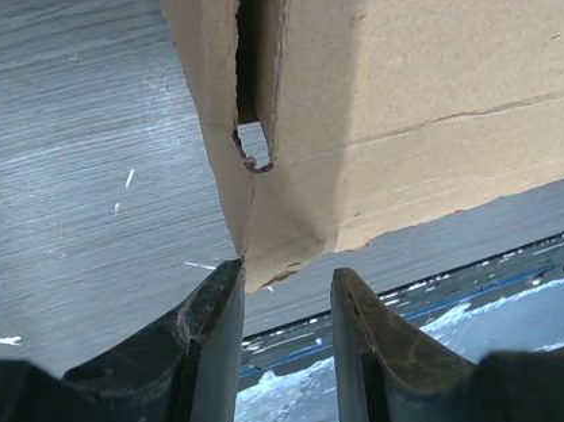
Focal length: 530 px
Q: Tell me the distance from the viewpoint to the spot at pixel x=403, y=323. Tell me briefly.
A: Along the camera's viewing axis, the spot at pixel x=403, y=323 is 9.8 centimeters out.
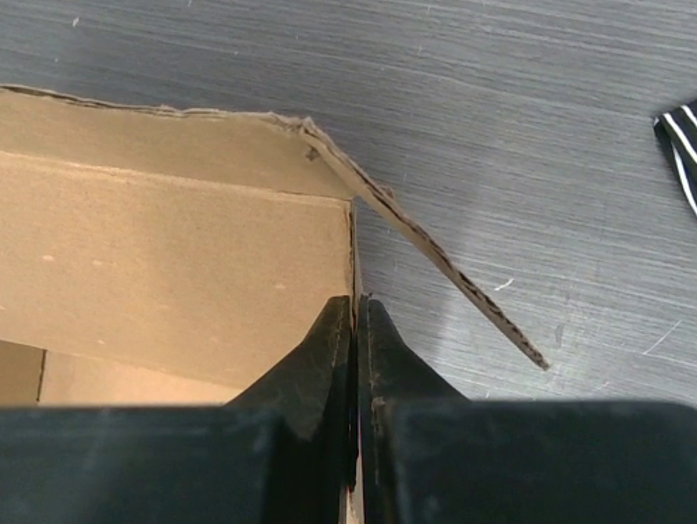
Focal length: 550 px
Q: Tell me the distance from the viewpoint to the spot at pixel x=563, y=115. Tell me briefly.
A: Along the camera's viewing axis, the spot at pixel x=563, y=115 is 29.7 centimeters out.
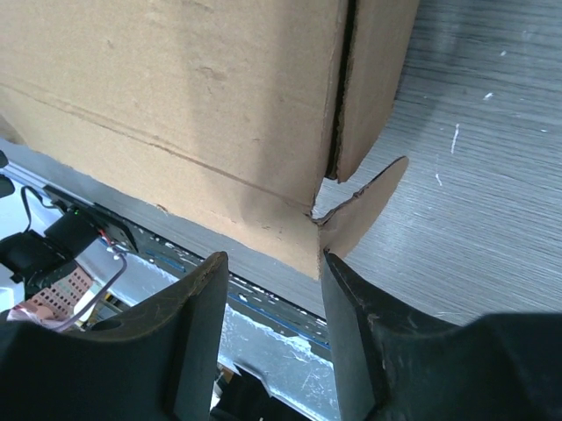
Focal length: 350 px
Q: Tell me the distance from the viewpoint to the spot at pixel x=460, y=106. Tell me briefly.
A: Along the camera's viewing axis, the spot at pixel x=460, y=106 is 15.1 centimeters out.
